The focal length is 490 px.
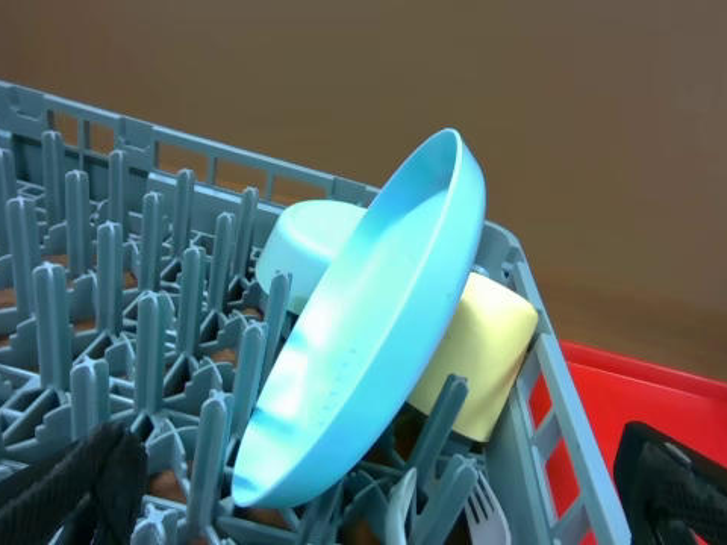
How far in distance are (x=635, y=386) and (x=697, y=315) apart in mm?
263

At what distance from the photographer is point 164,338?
26.0 centimetres

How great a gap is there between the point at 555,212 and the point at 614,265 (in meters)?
0.11

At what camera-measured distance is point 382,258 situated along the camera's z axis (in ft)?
0.95

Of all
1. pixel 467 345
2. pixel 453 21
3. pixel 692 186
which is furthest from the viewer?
pixel 692 186

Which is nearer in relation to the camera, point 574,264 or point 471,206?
point 471,206

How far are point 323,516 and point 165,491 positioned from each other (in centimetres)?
7.9

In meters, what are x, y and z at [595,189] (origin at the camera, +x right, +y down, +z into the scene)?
(0.279, -0.099, 0.577)

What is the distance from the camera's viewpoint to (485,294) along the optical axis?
0.29 meters

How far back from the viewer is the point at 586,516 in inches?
7.88

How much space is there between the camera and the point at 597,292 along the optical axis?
23.74 inches

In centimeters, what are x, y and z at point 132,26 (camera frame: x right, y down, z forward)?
(-24.7, -26.4, 53.2)

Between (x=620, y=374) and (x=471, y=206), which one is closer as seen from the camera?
(x=471, y=206)

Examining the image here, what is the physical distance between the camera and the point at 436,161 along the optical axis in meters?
0.26

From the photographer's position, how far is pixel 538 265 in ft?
2.05

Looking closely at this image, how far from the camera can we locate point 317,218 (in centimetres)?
36.2

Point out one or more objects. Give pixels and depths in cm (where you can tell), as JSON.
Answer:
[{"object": "white fork", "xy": [479, 507], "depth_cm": 27.2}, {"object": "plate", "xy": [367, 335]}]

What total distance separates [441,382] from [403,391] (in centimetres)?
12.4
